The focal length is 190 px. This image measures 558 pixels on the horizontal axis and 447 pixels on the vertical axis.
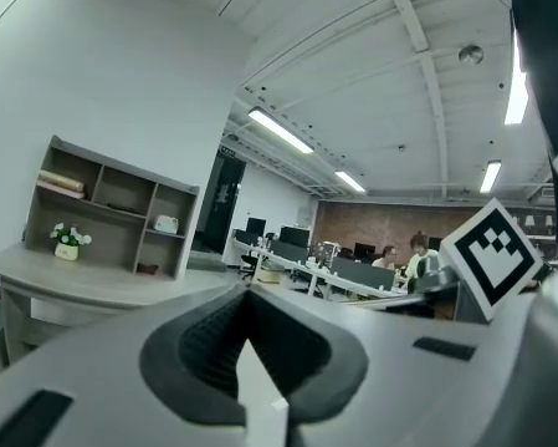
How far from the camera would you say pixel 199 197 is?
1160mm

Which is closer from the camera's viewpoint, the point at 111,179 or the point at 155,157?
the point at 111,179

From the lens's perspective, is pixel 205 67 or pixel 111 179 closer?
pixel 111 179

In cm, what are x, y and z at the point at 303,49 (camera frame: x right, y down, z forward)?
(30.9, -161.8, 133.9)

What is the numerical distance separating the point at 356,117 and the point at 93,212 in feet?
9.649

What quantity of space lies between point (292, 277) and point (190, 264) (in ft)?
8.182

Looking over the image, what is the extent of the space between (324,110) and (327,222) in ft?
12.506

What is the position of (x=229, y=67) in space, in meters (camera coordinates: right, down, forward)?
(-0.355, -1.233, 1.142)

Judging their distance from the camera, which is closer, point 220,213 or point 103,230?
point 103,230

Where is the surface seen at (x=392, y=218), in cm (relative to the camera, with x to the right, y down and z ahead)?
(292.4, -6.7, 463.2)

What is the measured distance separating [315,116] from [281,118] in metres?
0.508

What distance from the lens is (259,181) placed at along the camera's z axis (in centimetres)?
448.1

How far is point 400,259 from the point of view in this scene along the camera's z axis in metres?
4.391

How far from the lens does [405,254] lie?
14.223 ft

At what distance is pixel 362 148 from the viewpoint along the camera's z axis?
3071 mm

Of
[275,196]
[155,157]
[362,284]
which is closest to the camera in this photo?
[155,157]

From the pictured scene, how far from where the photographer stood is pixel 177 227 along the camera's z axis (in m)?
1.003

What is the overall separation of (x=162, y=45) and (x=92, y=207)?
3.790ft

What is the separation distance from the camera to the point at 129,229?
871mm

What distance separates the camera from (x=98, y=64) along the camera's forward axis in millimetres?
521

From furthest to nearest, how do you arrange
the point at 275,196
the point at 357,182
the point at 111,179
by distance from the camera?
1. the point at 275,196
2. the point at 357,182
3. the point at 111,179

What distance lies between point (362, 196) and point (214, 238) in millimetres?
4106

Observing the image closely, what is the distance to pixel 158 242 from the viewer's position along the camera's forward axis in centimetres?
100.6
